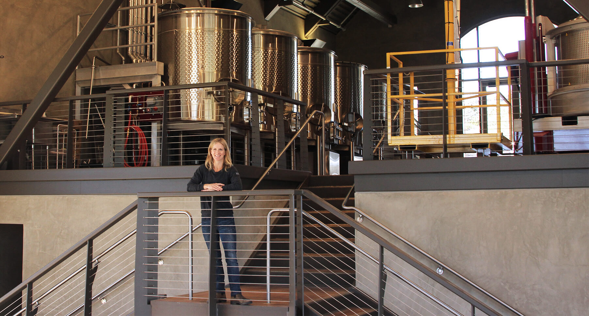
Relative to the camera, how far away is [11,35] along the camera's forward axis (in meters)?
8.48

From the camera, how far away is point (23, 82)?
862 centimetres

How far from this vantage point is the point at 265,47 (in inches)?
385

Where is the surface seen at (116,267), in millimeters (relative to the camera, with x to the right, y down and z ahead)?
(-2246, 1381, 6844)

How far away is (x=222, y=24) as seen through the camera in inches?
313

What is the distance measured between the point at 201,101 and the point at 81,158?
99.8 inches

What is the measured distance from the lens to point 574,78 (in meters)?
7.13

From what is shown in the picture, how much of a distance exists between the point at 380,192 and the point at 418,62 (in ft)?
35.5

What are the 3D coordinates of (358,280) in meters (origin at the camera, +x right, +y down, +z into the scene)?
(0.70, 1.35, 5.96)

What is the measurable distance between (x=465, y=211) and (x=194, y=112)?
396 cm

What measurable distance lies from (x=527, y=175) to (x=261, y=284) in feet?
10.4

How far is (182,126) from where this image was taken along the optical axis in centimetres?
773

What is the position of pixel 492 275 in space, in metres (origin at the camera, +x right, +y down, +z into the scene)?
(2.08, 1.24, 5.73)

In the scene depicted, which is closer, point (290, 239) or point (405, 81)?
point (290, 239)

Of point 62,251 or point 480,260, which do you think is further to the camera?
point 62,251

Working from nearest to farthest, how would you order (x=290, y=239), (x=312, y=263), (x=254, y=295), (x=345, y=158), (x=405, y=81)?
(x=290, y=239) → (x=254, y=295) → (x=312, y=263) → (x=345, y=158) → (x=405, y=81)

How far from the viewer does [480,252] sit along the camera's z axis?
577 cm

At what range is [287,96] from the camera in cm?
992

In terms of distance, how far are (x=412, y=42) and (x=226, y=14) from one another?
987cm

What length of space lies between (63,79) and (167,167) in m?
2.47

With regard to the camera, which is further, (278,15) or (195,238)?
(278,15)

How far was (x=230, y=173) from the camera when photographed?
5.16 metres

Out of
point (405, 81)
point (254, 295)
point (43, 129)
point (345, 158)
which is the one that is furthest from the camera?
point (405, 81)
